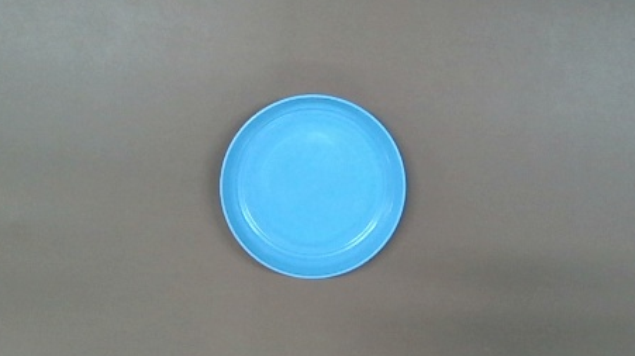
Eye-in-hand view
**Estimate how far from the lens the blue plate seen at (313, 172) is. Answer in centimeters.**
60 centimeters.

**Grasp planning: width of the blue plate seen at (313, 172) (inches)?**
8 inches.

